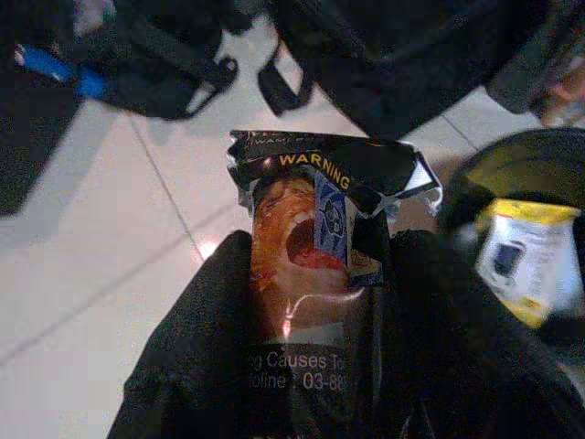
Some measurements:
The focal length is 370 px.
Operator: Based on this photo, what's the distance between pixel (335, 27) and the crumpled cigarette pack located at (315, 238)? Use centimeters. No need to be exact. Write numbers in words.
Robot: Fifty-three centimetres
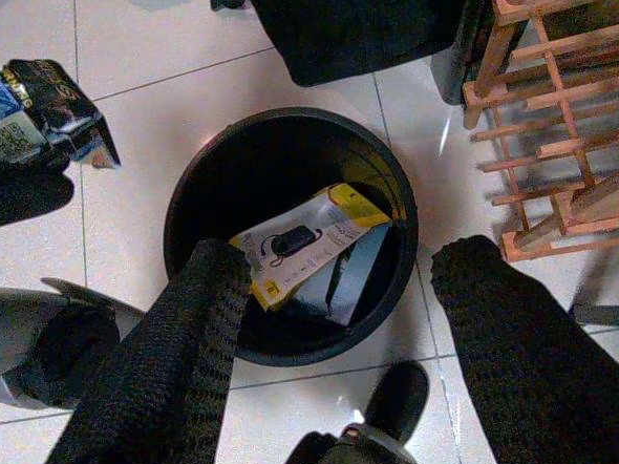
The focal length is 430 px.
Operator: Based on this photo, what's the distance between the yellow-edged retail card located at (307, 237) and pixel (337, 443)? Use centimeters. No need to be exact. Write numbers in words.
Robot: Twenty-five centimetres
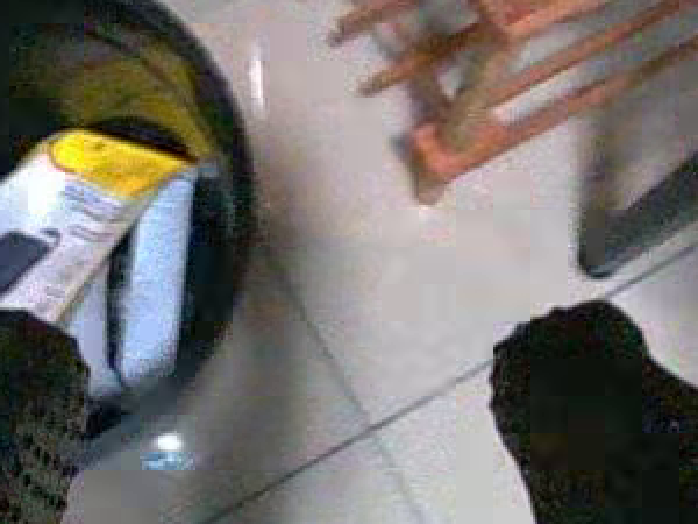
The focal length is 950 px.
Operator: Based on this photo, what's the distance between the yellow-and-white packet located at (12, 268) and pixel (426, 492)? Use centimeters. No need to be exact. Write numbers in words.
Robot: Thirty centimetres
